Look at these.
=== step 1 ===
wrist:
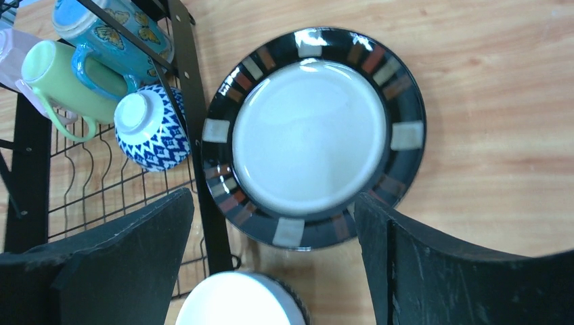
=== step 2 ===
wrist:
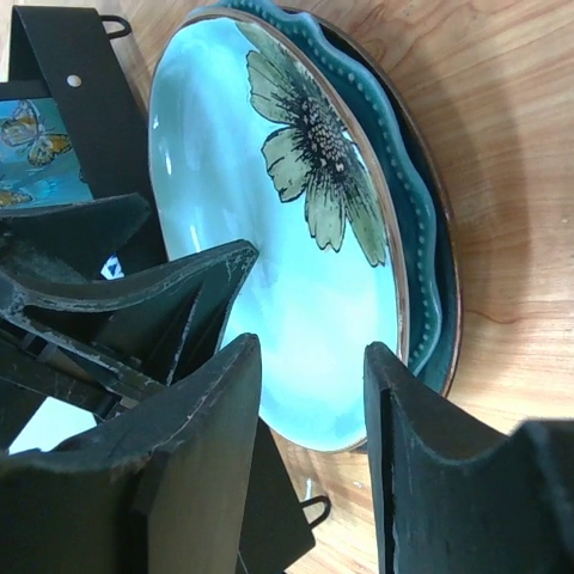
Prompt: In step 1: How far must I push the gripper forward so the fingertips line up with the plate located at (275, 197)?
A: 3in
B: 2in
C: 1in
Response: A

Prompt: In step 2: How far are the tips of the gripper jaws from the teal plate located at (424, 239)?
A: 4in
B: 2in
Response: B

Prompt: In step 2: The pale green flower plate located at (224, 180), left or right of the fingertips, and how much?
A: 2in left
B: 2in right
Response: A

